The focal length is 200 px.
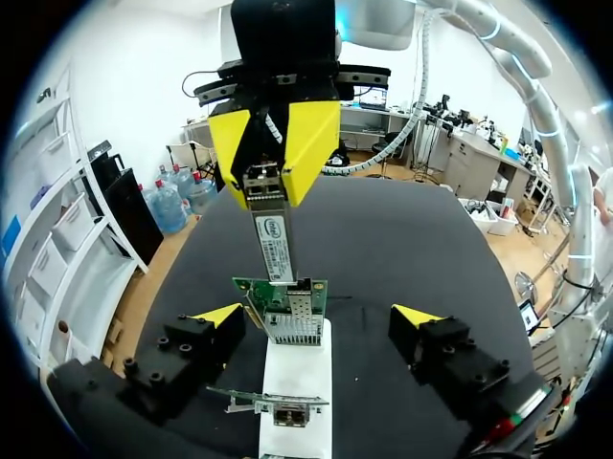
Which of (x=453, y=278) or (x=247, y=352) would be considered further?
(x=453, y=278)

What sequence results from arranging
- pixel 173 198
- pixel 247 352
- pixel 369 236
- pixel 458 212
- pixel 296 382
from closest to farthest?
1. pixel 296 382
2. pixel 247 352
3. pixel 369 236
4. pixel 458 212
5. pixel 173 198

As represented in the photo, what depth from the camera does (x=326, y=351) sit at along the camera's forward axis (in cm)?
21.9

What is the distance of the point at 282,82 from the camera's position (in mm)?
112

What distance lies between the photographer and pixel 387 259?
335 mm

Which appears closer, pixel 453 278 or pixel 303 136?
pixel 303 136

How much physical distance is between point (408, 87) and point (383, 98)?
506 millimetres

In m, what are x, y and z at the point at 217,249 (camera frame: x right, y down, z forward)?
(-0.187, 0.029, 0.351)

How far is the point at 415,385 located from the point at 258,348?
0.688 ft

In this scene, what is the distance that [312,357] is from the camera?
21.3 centimetres

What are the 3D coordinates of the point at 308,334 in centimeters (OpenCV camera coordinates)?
(-0.7, 10.0, 18.4)

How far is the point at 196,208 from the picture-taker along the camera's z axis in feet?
4.471

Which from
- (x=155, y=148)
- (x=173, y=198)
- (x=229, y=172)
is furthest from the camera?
(x=155, y=148)

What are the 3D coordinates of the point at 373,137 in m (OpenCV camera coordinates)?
(0.752, -1.276, 2.367)

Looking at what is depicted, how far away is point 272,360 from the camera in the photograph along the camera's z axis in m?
0.208

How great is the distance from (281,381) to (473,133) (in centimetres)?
311.3

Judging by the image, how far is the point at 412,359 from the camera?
70mm

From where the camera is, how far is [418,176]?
2.220m

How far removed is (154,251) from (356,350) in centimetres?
175.9

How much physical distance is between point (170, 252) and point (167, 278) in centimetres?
135.9

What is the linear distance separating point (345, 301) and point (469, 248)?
0.313m

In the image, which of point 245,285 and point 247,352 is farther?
point 247,352

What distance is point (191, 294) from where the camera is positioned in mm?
275
